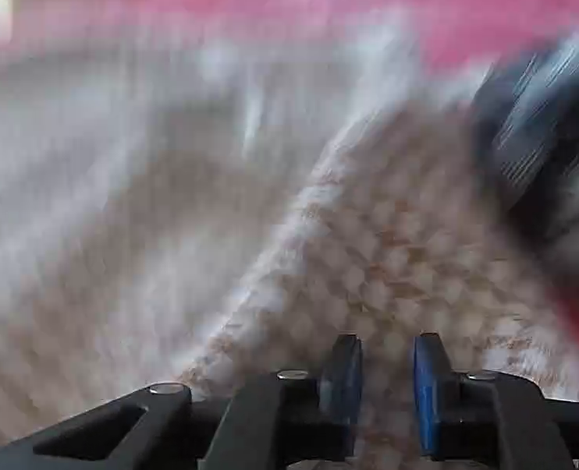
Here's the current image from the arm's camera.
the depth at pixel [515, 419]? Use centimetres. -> 7.6 centimetres
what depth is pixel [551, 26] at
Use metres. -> 0.450 metres
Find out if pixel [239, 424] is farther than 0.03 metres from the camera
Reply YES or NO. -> YES
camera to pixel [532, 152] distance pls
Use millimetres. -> 198 millimetres
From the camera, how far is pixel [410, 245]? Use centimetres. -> 15.4 centimetres
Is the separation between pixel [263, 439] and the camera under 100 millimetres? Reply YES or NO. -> YES
